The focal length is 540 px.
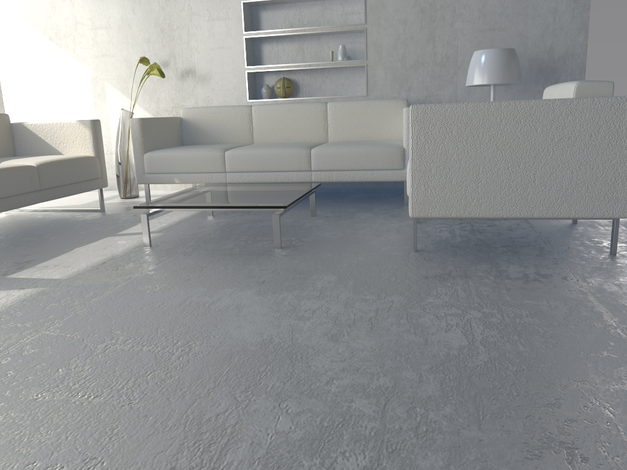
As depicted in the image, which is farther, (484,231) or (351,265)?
(484,231)

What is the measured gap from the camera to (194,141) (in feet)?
13.6

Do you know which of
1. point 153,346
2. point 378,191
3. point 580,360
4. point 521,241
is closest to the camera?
point 580,360

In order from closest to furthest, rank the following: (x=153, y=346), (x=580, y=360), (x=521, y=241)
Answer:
(x=580, y=360) → (x=153, y=346) → (x=521, y=241)

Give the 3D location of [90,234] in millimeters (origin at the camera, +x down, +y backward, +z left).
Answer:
(-2, -2842, 1165)

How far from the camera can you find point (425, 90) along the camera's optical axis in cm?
395

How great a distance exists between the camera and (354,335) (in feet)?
4.70

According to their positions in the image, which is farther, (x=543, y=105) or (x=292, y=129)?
(x=292, y=129)

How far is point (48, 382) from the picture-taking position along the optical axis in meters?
1.24

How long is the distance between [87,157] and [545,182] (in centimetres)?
265

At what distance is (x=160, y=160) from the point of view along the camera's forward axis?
359 cm

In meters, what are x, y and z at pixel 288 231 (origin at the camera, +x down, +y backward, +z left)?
(-0.02, -2.73, 0.13)

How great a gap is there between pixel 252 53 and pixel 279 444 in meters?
3.83

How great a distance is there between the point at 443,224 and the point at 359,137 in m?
1.35

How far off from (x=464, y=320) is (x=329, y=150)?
202cm

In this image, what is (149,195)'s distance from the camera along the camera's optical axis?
3699 millimetres

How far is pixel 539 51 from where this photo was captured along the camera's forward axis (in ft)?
12.3

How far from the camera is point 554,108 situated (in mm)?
1957

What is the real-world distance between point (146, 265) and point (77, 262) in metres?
0.33

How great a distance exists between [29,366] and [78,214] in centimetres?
236

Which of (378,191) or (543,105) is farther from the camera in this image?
(378,191)

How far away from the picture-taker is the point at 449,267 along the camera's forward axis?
6.58 ft

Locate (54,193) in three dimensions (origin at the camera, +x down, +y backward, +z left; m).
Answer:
(-0.24, -3.08, 1.47)
